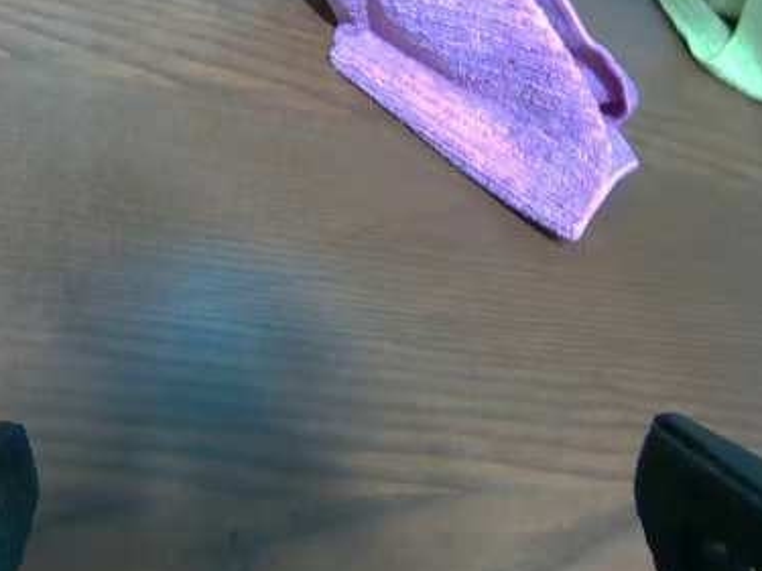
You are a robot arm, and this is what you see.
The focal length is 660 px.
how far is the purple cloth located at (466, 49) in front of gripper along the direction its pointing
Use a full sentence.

The along-axis distance from the fingertips to the purple cloth located at (466, 49) works out to 9.8 in.

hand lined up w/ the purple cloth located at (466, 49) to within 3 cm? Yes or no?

No.

